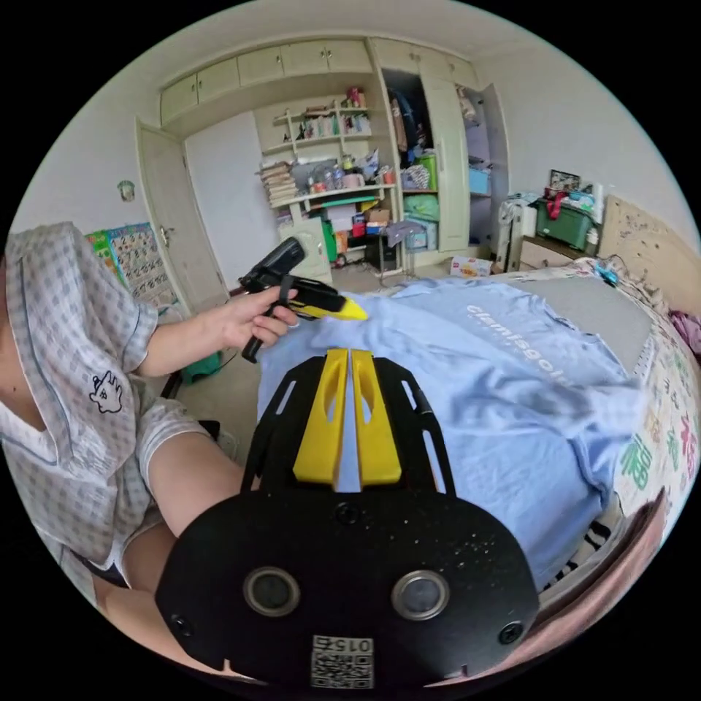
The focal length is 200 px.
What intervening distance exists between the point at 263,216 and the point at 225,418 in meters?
3.335

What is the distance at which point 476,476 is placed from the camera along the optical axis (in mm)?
266

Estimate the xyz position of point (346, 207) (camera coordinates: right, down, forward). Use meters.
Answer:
(-0.070, -2.427, 2.858)

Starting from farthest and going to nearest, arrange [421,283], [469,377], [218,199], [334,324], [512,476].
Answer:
[218,199] → [421,283] → [334,324] → [469,377] → [512,476]

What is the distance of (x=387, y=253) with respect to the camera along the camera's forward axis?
9.645 feet

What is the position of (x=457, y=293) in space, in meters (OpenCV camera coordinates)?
(0.448, -0.257, 0.772)

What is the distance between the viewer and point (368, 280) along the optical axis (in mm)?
3087

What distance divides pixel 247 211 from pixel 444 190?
3.342 meters

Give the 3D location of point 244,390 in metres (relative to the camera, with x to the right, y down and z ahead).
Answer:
(-0.994, 0.326, 1.748)

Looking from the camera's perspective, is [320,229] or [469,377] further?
[320,229]

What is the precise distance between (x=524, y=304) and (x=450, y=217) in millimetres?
3215

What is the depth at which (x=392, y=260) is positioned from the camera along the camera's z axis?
3.040m

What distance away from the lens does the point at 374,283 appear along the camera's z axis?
9.763 ft

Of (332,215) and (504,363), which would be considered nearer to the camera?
(504,363)

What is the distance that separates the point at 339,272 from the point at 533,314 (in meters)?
3.423

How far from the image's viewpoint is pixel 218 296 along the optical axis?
3.429 meters

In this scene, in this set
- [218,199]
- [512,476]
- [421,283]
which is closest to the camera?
[512,476]

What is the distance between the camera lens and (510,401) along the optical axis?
35.7cm

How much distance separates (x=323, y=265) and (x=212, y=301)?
2252 mm

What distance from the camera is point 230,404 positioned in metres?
1.640

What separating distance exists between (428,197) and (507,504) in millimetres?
3850

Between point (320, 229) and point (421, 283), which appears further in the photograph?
point (320, 229)

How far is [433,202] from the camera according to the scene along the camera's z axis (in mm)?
2673
